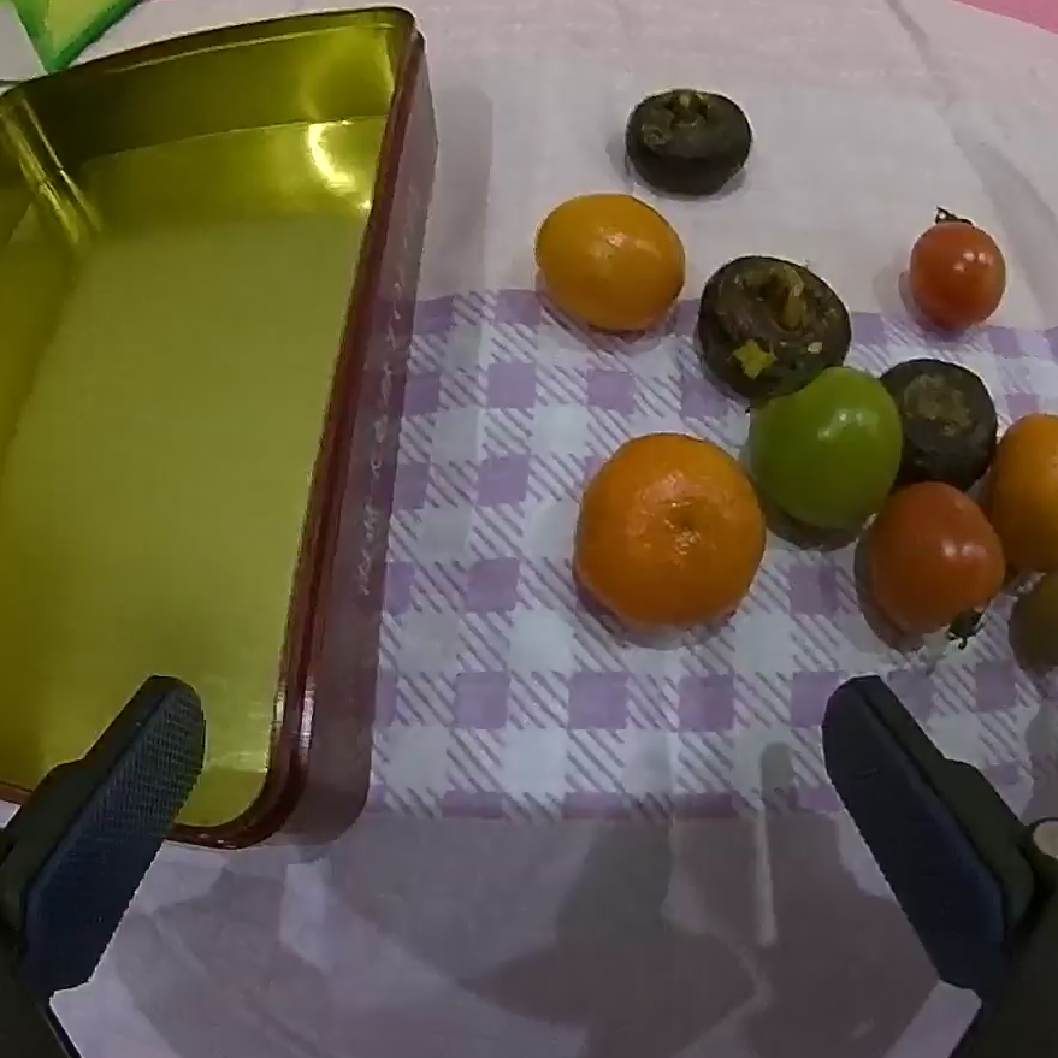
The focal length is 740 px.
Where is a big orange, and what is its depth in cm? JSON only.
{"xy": [669, 539], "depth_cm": 14.1}
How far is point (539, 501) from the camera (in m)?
0.178
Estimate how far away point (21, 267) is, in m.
0.232
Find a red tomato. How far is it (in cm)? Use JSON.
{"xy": [956, 272], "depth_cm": 18.1}
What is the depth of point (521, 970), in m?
0.131
